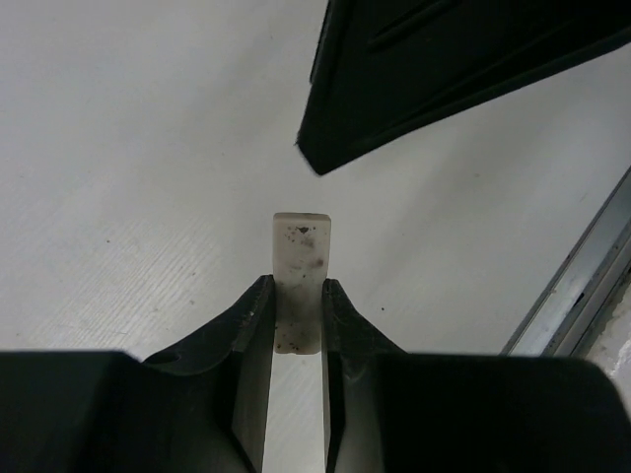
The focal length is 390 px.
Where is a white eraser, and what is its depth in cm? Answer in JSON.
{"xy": [301, 234], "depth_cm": 13.4}
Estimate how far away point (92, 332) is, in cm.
26.1
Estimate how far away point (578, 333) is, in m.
0.286
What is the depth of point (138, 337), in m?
0.263
